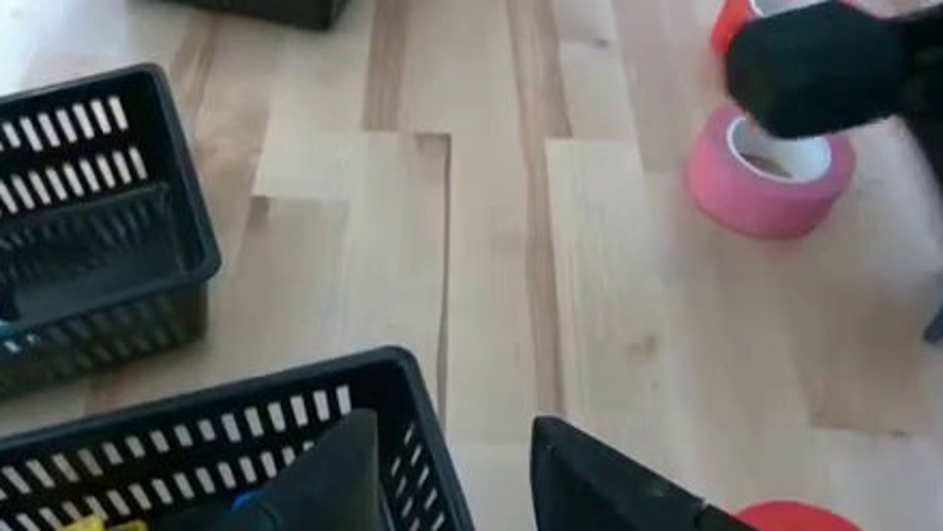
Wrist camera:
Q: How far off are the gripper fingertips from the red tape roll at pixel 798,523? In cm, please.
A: 15.7 cm
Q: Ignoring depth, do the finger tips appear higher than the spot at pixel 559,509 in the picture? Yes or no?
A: yes
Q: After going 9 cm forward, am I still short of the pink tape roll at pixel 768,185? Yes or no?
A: yes
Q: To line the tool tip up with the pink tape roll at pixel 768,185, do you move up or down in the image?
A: up
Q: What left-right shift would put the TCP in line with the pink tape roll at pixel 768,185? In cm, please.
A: right: 14.1 cm
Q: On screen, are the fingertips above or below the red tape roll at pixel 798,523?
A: above
